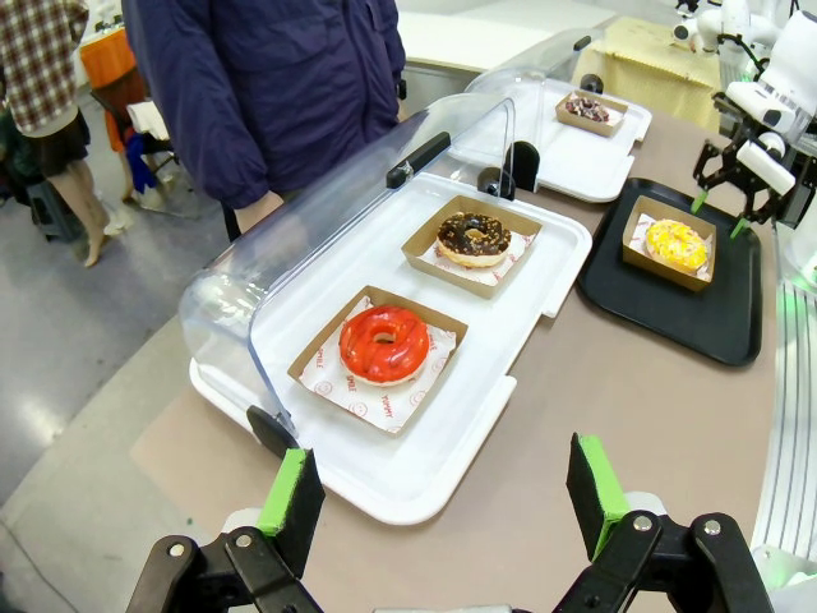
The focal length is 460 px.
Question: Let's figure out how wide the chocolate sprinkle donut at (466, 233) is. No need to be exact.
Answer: 9 cm

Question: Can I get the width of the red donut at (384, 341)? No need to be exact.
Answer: 9 cm

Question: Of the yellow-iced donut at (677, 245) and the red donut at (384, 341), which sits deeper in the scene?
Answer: the yellow-iced donut

